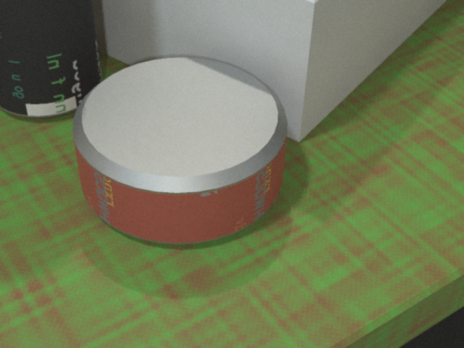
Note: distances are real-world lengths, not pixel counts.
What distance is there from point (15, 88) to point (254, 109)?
110 millimetres

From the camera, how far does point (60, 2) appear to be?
0.989 ft

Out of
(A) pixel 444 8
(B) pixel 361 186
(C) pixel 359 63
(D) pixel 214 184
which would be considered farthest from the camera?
(A) pixel 444 8

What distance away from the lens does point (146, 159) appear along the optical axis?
26.6 centimetres

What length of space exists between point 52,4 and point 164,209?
0.334 feet

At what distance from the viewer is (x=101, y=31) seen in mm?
371

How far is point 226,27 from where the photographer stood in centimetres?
31.8

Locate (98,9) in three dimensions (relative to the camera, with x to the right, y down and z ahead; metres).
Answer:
(-0.066, -0.082, 0.363)

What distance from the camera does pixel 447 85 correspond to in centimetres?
36.7

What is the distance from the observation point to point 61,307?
25.9cm

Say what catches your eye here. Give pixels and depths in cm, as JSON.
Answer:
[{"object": "can", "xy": [180, 150], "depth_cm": 27.1}]

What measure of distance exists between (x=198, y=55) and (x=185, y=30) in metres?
0.013

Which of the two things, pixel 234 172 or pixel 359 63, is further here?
pixel 359 63

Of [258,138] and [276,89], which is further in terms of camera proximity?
[276,89]

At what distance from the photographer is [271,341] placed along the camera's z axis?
251 mm

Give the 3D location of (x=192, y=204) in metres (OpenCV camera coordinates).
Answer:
(-0.014, 0.011, 0.264)

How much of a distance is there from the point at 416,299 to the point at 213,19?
14.6 cm

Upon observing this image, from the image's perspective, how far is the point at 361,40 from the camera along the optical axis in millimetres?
342
